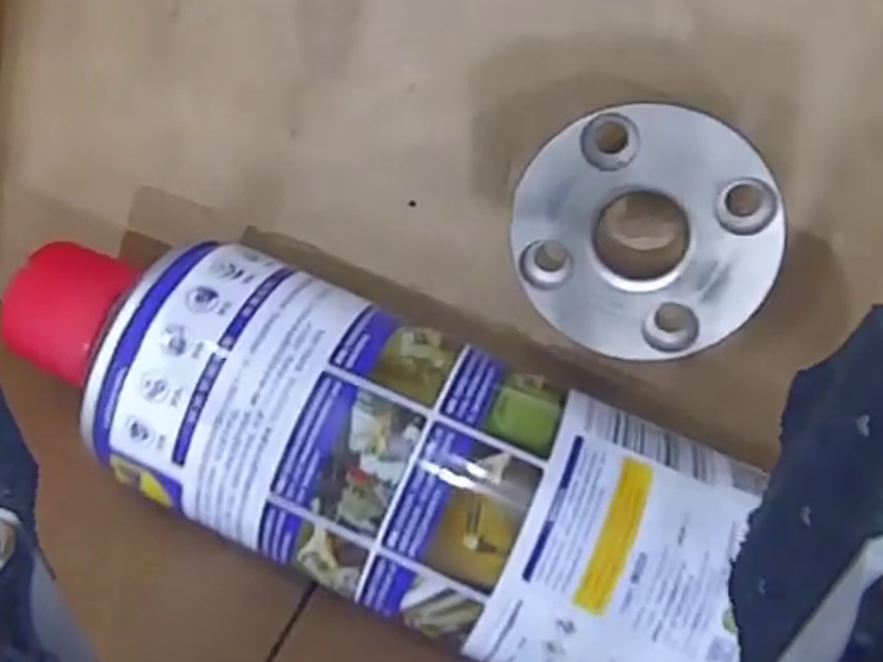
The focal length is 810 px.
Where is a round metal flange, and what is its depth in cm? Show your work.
Pixel: (649, 231)
Endpoints: (511, 230), (785, 230)
Size in the image = 785 - 511 = 274 px
Real size ≈ 5.5 cm
Distance = focal length * real size / size in the image = 810 * 5.5 / 274 = 16.3 cm
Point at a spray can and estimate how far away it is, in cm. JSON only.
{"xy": [406, 469], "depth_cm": 16.1}
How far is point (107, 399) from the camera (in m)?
0.172
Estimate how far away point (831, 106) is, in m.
0.169
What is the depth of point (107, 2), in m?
0.210
